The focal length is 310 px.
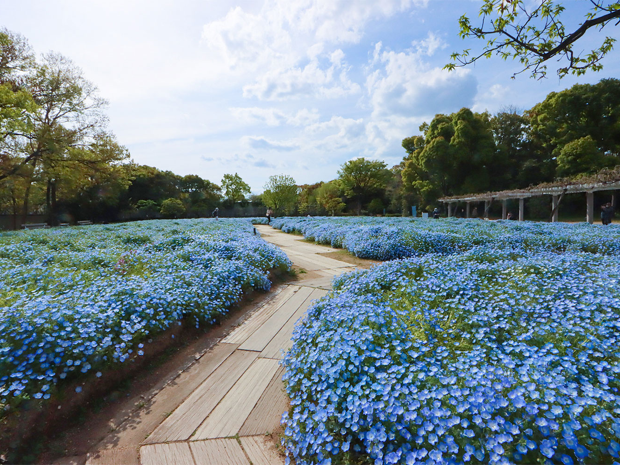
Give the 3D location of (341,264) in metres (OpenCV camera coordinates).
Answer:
(0.86, 0.89, 8.39)

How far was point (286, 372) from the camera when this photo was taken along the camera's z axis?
2413 millimetres

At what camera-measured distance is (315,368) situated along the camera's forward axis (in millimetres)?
2310

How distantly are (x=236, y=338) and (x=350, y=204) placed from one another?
1861 inches

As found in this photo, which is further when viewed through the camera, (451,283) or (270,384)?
(451,283)

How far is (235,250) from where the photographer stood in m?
6.71

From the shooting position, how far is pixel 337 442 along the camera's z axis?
1.68 metres

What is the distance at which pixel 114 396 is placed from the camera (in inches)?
103

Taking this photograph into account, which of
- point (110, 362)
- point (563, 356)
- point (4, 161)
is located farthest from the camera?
point (4, 161)

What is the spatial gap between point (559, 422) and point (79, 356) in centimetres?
325

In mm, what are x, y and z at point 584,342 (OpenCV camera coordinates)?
(2009, 808, 2235)

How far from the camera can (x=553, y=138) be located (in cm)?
2860

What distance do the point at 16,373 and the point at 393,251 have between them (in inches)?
305

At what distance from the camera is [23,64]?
727 inches

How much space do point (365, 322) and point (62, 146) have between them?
73.5 ft

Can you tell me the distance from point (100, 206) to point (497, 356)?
138 ft

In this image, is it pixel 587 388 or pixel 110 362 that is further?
pixel 110 362

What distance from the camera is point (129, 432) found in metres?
2.25

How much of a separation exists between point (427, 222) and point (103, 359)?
14813mm

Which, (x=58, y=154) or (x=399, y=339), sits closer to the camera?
(x=399, y=339)

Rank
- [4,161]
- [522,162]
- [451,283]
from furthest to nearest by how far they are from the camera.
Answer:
[522,162] > [4,161] > [451,283]

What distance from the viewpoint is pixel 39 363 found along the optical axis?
2.29 metres

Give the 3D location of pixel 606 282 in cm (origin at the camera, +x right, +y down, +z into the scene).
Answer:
(333, 56, 344)
